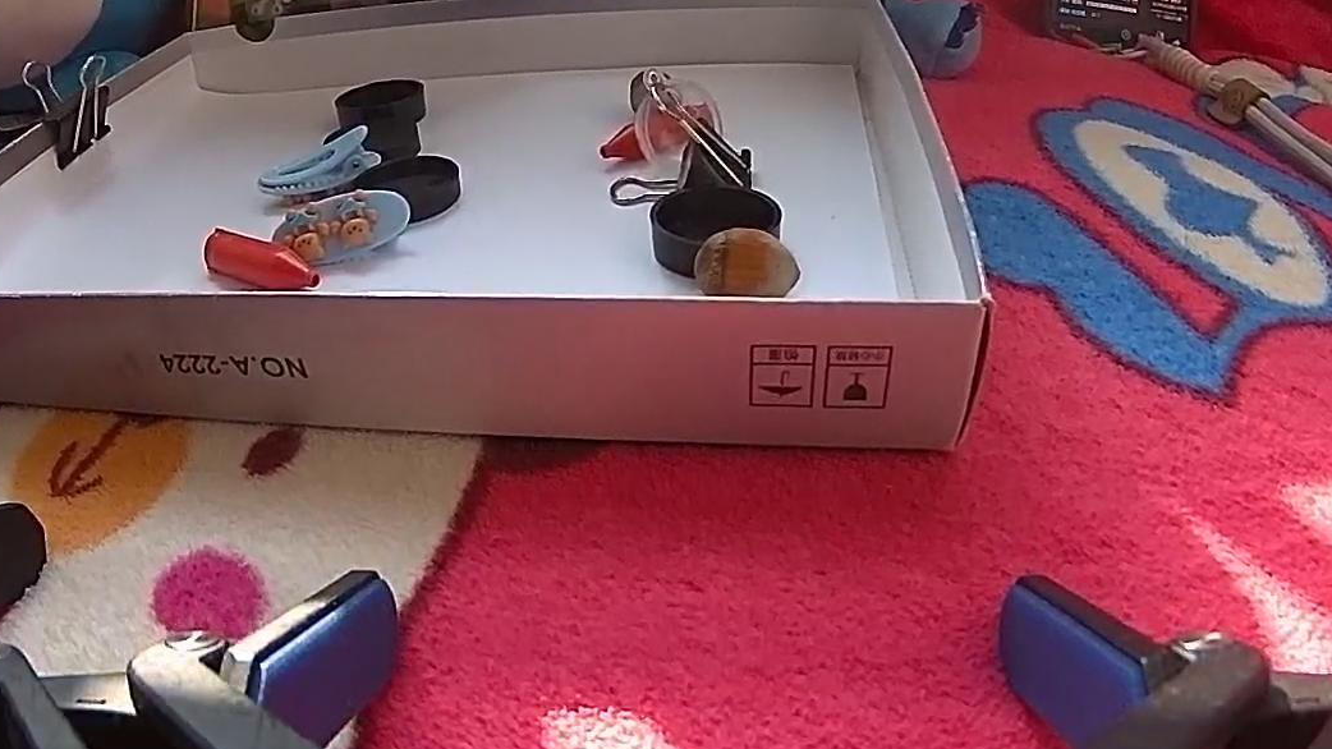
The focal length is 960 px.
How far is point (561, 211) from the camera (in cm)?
26.5
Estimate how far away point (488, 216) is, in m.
0.265
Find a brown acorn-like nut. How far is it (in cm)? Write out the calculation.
Pixel: (743, 257)
Opposite edges: (696, 260), (798, 265)
Apparent size = √((798 - 696)² + (265 - 260)²) = 102 px
Actual size ≈ 2.3 cm
Distance from the camera = focal length · actual size / apparent size = 960 · 2.3 / 102 = 21.6 cm
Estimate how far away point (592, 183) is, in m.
0.278
